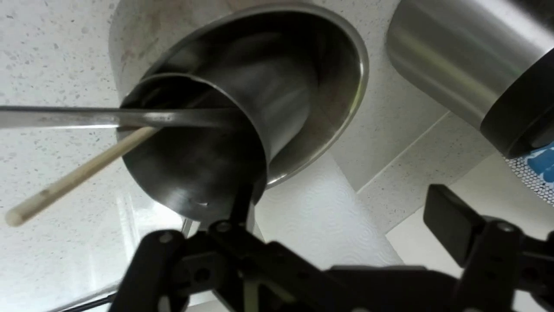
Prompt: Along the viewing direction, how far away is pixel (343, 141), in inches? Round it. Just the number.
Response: 20

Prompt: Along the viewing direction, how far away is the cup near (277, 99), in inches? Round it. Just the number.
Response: 7

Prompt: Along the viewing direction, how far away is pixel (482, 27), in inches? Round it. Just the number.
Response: 11

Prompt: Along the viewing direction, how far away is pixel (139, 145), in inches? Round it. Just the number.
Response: 7

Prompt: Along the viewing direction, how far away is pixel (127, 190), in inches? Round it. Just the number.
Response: 14

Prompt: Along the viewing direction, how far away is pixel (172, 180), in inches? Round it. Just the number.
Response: 7

